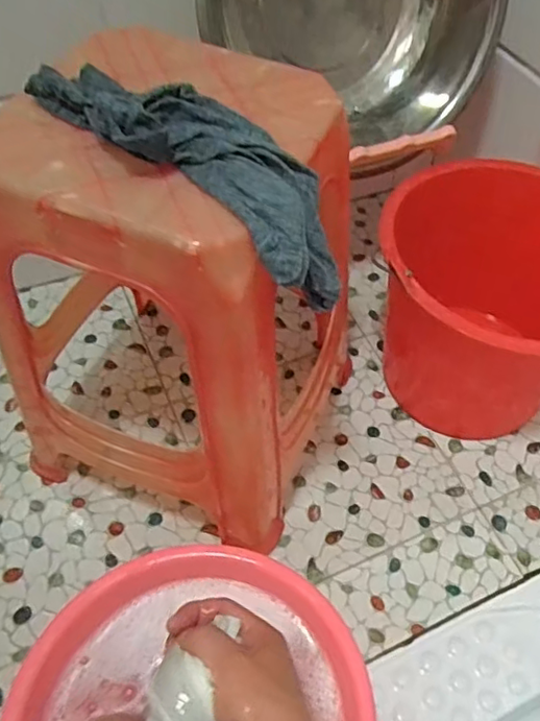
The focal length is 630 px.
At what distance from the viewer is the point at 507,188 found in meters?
0.749

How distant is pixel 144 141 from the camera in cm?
44.1

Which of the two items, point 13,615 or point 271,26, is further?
point 271,26

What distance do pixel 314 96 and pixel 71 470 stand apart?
516 mm

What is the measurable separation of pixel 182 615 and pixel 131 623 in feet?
0.766

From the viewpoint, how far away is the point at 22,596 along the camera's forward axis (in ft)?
2.319

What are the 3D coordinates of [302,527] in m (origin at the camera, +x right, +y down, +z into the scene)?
(0.040, 0.202, 0.763)

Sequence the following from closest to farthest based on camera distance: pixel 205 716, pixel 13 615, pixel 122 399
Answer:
pixel 205 716, pixel 13 615, pixel 122 399

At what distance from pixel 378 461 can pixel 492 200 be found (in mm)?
354

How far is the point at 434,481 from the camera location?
796 mm

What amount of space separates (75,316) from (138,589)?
32.6 cm

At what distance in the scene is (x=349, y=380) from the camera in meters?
0.898

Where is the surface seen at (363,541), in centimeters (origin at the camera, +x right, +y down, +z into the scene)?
(11.3, 21.7, 75.4)

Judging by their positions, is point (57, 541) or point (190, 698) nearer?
point (190, 698)

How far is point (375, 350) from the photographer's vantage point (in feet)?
3.043

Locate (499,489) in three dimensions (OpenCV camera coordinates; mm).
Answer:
(294, 166, 790)

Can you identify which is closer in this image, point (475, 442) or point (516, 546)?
point (516, 546)

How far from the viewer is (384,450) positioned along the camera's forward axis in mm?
822

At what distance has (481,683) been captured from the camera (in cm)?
66.3

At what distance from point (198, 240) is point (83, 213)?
0.083 meters

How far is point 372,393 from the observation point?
0.881m

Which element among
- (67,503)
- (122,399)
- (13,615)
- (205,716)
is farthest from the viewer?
(122,399)

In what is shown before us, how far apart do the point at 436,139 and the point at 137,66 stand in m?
0.403
